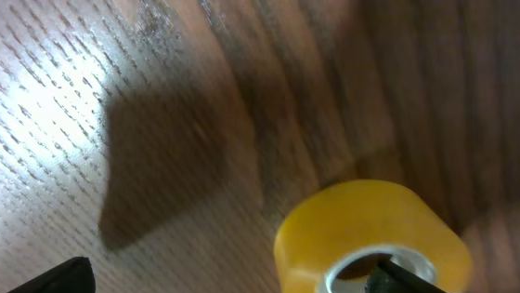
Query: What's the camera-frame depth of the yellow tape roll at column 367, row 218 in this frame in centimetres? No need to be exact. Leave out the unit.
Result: 8
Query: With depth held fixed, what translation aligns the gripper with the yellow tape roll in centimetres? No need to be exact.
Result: right 4 / up 2
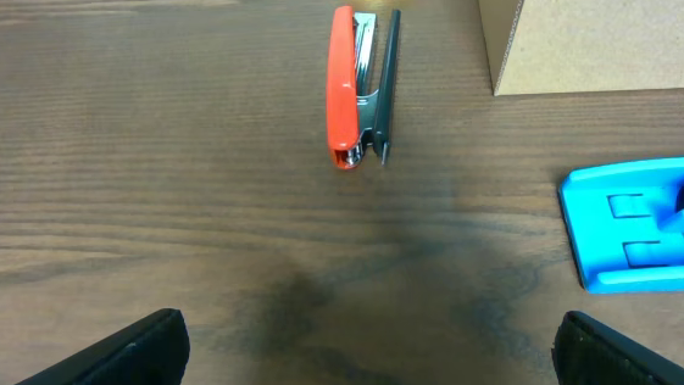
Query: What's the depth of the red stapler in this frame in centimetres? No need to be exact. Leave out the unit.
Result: 20
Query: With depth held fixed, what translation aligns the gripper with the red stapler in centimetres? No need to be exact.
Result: left 0 / up 2
